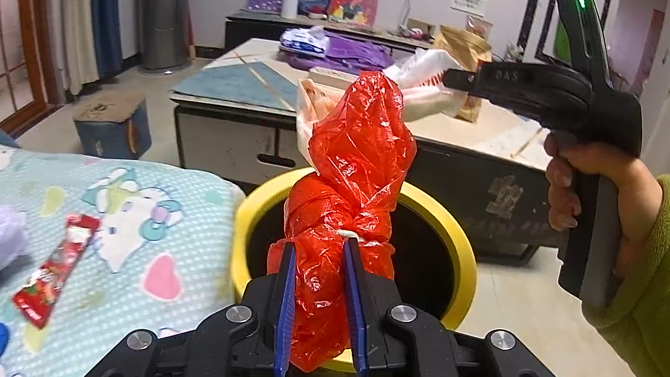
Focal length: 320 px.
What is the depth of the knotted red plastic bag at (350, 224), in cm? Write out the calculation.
True size ~ 4.9 cm
Edge pixels: (285, 202), (390, 238)
Size in pixels = sqrt((390 - 285)**2 + (238 - 202)**2) = 111 px
Depth = focal length * true size / size in pixels = 320 * 4.9 / 111 = 14.1 cm
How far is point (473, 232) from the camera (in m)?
0.882
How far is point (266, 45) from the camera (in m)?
1.237
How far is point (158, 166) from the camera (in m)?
0.311
